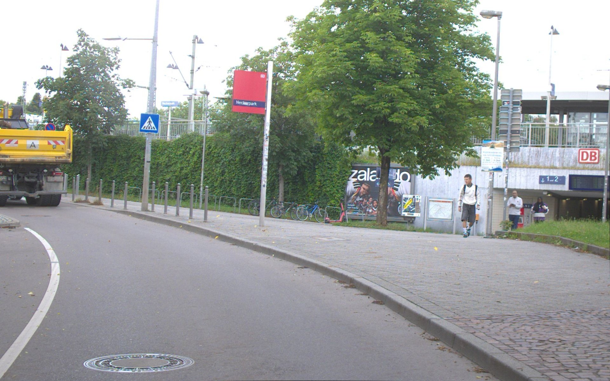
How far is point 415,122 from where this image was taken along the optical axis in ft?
120

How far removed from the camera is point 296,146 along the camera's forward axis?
54.9 m

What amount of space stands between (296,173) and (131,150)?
38.4ft

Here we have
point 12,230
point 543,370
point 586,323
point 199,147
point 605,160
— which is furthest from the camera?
point 199,147

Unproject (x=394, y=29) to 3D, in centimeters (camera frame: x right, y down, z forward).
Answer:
(340, -578, 4034)

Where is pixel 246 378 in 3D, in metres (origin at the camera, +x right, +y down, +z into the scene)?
(-0.42, 1.42, 8.10)

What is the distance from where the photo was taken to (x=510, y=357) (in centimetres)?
846

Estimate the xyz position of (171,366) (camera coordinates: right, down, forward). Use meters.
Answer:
(-1.03, 1.41, 8.55)

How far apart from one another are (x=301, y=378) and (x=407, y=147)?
29.5m

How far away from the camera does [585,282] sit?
47.6 feet

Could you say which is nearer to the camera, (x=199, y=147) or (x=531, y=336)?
(x=531, y=336)

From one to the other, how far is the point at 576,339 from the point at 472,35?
102ft

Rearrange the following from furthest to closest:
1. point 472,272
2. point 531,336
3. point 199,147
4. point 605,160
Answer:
1. point 199,147
2. point 605,160
3. point 472,272
4. point 531,336

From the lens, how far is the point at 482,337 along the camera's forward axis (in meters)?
9.38

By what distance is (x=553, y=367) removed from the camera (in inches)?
317

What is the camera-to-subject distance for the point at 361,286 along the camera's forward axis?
14.2m

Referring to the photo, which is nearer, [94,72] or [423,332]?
[423,332]

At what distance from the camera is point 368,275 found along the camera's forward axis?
48.6 feet

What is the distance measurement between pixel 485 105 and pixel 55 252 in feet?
73.4

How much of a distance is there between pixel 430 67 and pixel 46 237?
19768 millimetres

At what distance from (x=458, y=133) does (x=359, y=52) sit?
457 centimetres

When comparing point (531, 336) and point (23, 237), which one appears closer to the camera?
point (531, 336)

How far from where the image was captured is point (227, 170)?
59673 mm
